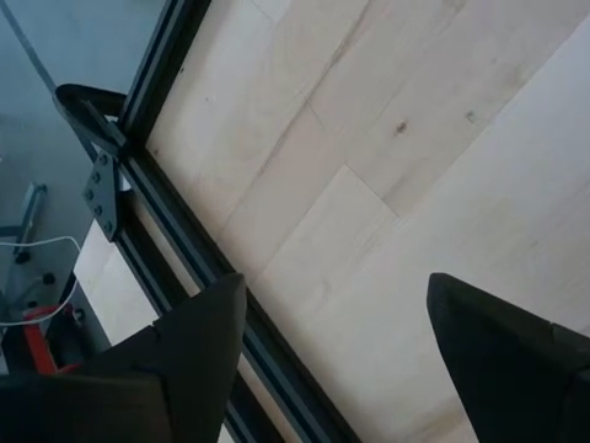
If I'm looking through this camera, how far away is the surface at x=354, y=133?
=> 22.3 centimeters
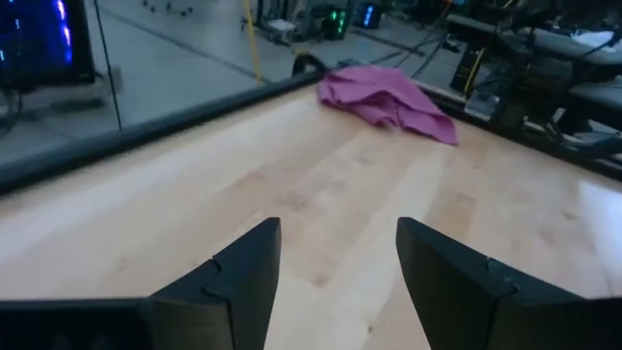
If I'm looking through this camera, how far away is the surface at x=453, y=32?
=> 104.0 centimeters
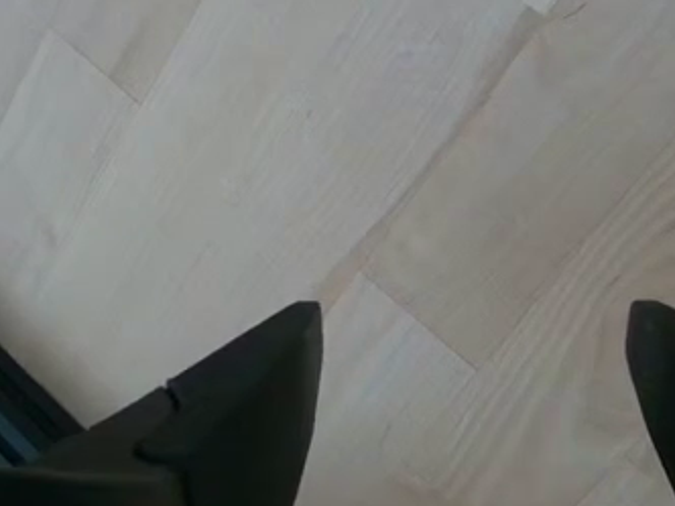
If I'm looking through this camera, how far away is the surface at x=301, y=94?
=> 20.3 centimeters
